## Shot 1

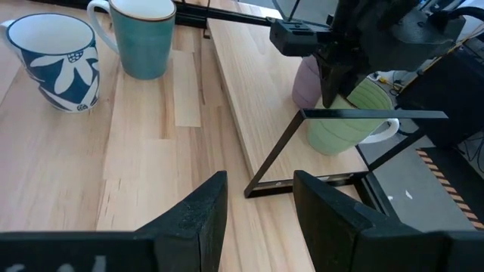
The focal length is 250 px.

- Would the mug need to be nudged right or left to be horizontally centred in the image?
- Right.
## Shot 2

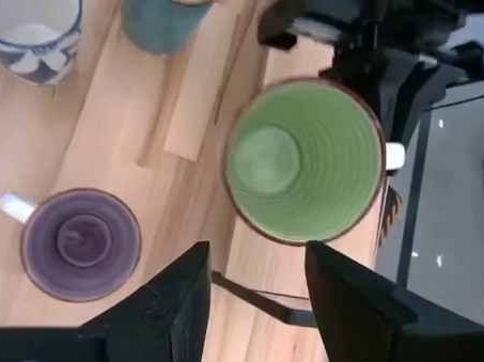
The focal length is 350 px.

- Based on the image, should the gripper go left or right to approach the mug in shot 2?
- Left.
